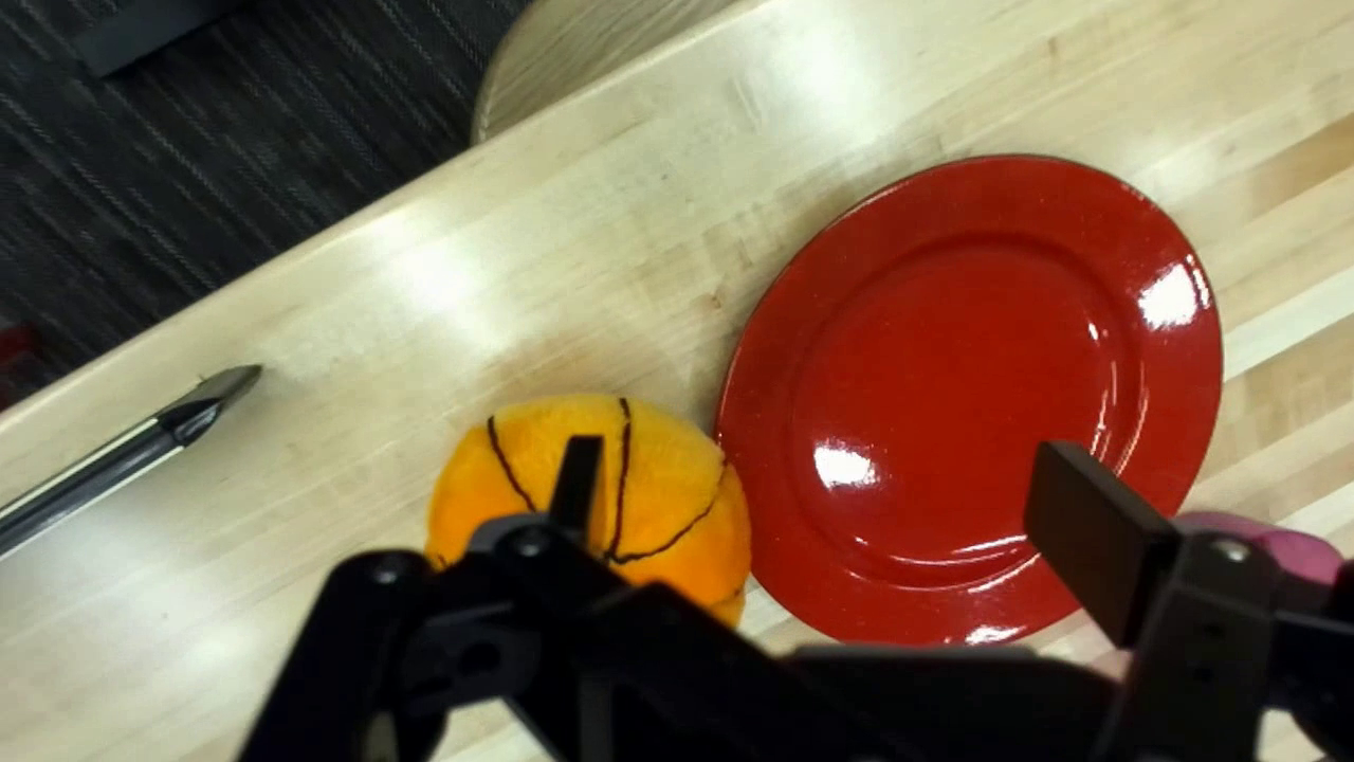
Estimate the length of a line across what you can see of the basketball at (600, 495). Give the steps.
Real size ≈ 12.5 cm
Edges: (446, 463), (749, 527)
Size in pixels = √((749 - 446)² + (527 - 463)²) = 310 px
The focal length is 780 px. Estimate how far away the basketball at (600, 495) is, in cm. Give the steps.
Depth = focal length × real size / size in pixels = 780 × 12.5 / 310 = 31.5 cm
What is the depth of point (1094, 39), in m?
0.36
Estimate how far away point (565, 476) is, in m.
0.14
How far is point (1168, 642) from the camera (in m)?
0.09
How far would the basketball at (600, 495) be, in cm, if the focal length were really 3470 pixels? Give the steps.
Depth = focal length × real size / size in pixels = 3470 × 12.5 / 310 = 139.9 cm
